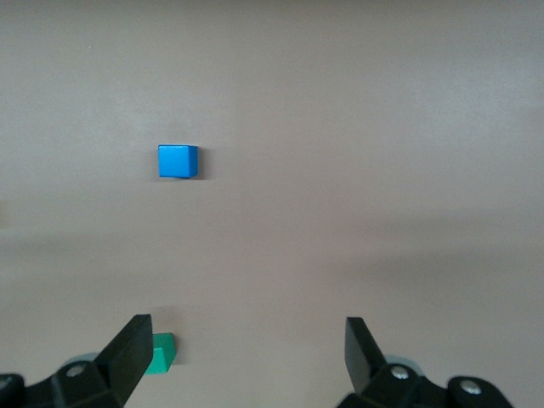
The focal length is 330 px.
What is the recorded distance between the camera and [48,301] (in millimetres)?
601

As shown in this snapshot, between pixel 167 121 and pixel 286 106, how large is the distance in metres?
0.199

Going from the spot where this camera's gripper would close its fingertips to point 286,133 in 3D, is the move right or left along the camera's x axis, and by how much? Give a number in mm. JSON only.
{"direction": "right", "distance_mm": 30}

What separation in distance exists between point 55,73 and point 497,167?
2.467 feet

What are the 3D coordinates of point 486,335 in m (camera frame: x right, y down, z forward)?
(0.389, 0.238, 0.597)

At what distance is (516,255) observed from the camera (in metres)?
0.572

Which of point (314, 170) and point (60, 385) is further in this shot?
point (314, 170)

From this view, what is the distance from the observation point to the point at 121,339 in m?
0.123

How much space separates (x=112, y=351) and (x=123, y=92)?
0.524 metres

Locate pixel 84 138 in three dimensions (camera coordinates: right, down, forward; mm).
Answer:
(-321, -114, 553)

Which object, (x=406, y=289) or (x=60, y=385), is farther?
(x=406, y=289)

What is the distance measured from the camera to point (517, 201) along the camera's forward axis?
0.557 meters

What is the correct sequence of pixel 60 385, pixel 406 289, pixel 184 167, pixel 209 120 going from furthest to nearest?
pixel 406 289 > pixel 209 120 > pixel 184 167 > pixel 60 385

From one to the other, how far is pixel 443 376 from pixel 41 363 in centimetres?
76.2

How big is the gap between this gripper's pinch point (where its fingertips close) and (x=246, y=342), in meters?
0.486

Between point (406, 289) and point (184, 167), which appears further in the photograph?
point (406, 289)

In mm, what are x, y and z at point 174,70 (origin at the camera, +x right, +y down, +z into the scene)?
(-162, -219, 533)

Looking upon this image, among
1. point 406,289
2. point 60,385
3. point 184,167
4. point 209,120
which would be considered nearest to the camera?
point 60,385

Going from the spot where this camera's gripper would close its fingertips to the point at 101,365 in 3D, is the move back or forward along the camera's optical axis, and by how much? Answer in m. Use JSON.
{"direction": "back", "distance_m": 0.051}

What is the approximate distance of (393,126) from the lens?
0.541 m

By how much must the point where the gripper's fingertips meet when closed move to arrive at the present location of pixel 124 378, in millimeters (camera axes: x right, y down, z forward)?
(-45, 5, -42)

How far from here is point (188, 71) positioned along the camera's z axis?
1.748 ft

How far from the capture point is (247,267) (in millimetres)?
584

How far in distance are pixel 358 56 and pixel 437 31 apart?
12.9 cm

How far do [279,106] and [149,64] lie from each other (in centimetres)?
22.3

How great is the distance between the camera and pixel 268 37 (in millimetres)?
523

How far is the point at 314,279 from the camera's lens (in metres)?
0.585
